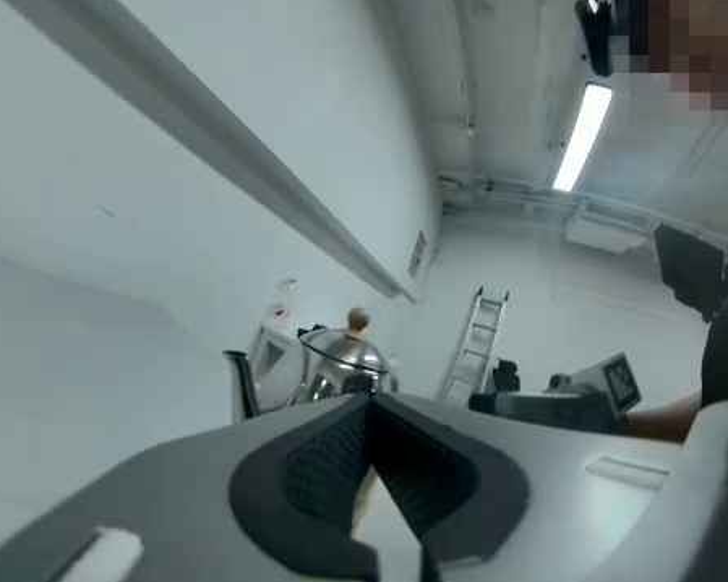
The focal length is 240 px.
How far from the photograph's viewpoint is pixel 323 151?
3.662 feet

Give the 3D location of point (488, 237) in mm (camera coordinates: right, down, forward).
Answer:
(1843, -786, 3306)

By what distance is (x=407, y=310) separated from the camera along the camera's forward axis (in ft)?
10.760

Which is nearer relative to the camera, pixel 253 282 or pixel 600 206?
pixel 253 282

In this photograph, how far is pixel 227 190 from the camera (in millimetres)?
910

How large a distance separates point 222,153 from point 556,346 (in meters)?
3.727

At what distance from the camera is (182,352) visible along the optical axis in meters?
0.509

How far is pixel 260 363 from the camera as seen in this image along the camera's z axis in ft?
4.200

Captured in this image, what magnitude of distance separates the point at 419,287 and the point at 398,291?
1.813ft

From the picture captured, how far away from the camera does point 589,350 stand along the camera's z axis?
239.5cm

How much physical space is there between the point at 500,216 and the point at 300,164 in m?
3.324

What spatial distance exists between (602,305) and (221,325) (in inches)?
159.49

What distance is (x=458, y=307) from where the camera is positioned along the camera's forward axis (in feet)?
10.656

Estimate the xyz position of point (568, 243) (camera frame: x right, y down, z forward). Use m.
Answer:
(2.892, -0.647, 2.795)

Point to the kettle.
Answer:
(336, 363)

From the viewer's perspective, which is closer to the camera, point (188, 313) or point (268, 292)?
point (188, 313)

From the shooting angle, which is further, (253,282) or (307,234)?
(307,234)

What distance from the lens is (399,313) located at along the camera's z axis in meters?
3.103
